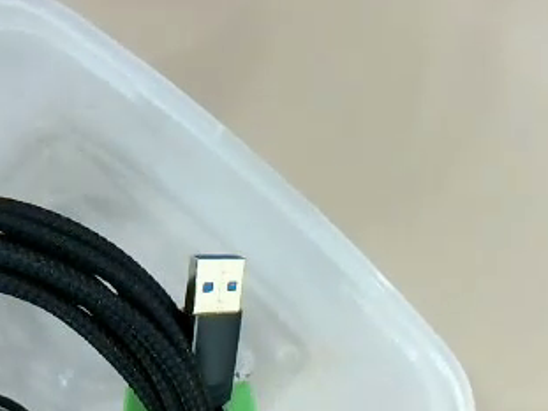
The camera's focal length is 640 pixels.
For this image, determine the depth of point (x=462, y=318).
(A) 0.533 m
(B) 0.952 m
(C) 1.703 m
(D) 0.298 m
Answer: D
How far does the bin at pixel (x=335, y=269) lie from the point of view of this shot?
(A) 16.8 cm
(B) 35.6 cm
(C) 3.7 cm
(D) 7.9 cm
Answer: A
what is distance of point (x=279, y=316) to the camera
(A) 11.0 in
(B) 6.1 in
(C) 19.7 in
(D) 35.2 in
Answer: A
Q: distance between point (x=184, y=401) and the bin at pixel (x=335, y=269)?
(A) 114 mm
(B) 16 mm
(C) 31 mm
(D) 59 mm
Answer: D
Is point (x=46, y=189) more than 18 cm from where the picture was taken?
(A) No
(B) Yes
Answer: B
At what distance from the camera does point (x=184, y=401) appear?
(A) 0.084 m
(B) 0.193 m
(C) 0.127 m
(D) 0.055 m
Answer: C
